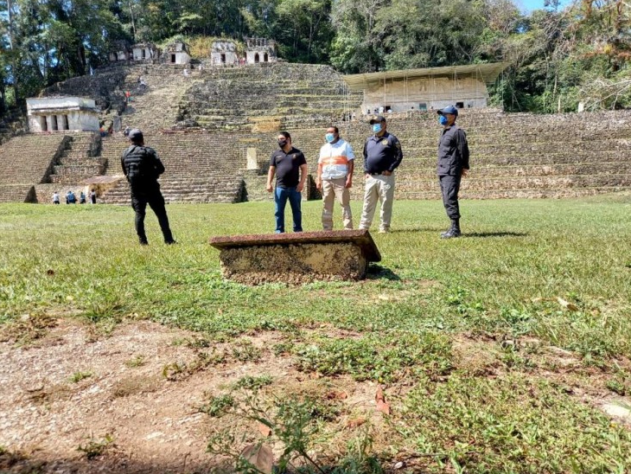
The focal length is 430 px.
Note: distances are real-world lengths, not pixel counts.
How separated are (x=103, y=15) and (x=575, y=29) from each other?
57361mm

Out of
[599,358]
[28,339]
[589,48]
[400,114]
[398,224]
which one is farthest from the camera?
[400,114]

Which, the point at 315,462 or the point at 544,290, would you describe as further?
the point at 544,290

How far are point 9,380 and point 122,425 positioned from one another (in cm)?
80

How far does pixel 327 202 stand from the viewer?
6.19 m

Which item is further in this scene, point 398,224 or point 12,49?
point 12,49

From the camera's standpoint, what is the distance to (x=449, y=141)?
583 cm

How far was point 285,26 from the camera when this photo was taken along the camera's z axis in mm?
58739

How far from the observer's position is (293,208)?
5901 millimetres

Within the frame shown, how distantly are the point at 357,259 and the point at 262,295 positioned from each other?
2.76ft

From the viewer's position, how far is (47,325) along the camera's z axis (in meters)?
2.71

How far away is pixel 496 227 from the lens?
22.9 feet

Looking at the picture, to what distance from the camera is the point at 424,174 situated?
17873 millimetres

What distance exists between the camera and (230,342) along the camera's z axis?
7.74 feet

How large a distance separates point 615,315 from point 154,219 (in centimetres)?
985

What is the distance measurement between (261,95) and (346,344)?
125 ft

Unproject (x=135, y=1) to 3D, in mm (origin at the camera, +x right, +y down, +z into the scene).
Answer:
(-24610, -32177, 58880)

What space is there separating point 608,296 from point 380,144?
3904mm

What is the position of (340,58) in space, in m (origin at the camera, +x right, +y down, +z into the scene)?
(2.80, -19.58, 47.34)

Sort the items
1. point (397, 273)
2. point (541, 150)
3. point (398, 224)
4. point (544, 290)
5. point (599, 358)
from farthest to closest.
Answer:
point (541, 150) > point (398, 224) > point (397, 273) > point (544, 290) > point (599, 358)

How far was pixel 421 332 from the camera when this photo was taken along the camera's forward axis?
2404 mm

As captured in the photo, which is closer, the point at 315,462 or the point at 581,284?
the point at 315,462

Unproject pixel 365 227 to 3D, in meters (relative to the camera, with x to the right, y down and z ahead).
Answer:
(0.72, -0.15, 6.28)
